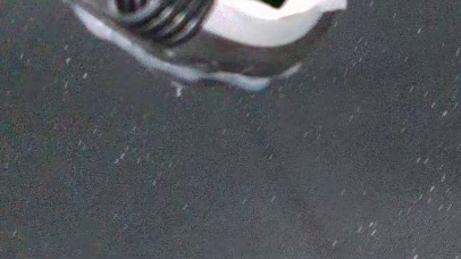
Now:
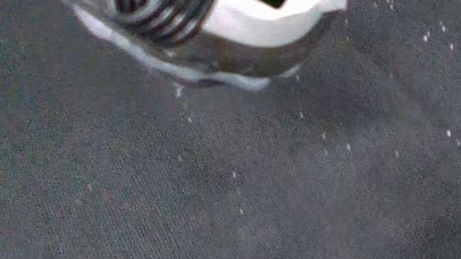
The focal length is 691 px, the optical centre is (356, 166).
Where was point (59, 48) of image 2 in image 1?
[97, 256]
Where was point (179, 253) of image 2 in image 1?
out of view
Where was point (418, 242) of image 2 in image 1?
out of view
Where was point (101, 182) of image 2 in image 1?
out of view
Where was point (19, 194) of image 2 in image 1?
out of view
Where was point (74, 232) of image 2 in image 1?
out of view
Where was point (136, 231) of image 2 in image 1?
out of view
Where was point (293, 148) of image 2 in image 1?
out of view
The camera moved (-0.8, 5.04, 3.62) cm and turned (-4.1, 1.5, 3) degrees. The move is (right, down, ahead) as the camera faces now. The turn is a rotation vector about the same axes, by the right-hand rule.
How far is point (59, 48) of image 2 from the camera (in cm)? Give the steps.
Same point in image 1: (97, 256)
Lens distortion: small
With the camera's turn undone = (97, 256) rotated by (4.1, -1.5, -3) degrees = (82, 221)
Disparity in y = 221 − 48 = 173 px
Pixels from centre = 221 − 166 = 55 px
Depth = (focal length × move down − pixels from centre × move ahead) / disparity = (691 × 5.04 − 55 × 3.62) / 173 = (3482.64 − 199.1) / 173 = 3283.54 / 173 = 19.0 cm
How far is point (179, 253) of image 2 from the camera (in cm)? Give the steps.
Same point in image 1: out of view, so can't triangulate
Depth by eye ≈ 14.4 cm
